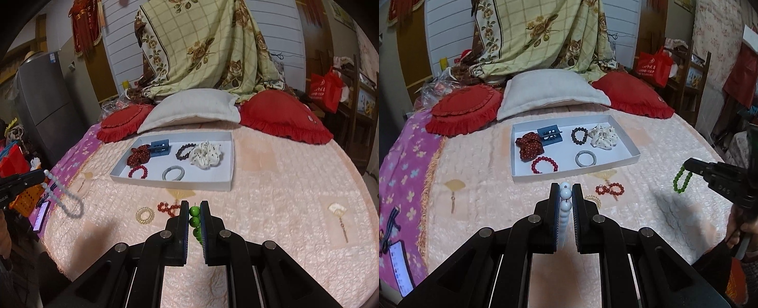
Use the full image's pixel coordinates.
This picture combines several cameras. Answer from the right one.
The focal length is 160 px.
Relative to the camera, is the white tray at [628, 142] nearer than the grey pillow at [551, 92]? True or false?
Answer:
true
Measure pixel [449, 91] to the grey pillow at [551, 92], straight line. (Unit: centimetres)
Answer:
69.4
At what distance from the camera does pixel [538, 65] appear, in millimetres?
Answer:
817
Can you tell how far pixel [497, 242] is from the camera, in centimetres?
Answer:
6.3
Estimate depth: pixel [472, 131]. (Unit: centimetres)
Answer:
47.9
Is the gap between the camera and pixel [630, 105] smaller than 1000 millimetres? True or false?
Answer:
true
